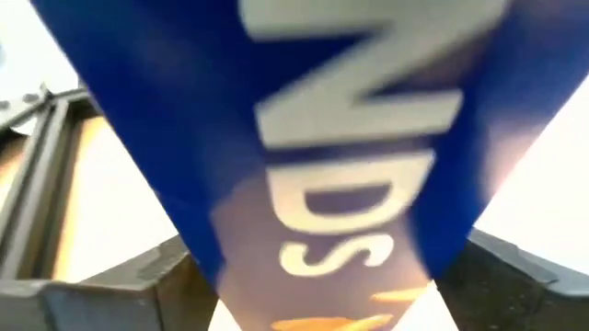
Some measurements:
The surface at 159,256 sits 2.7 in from the camera.
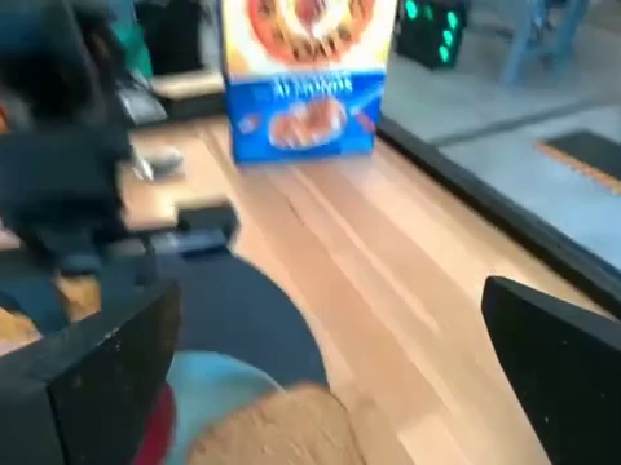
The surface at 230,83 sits 19.1 in from the camera.
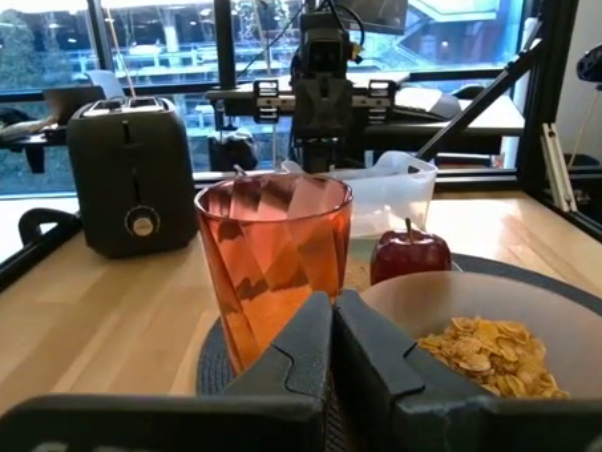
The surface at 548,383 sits 11.1 in from the camera.
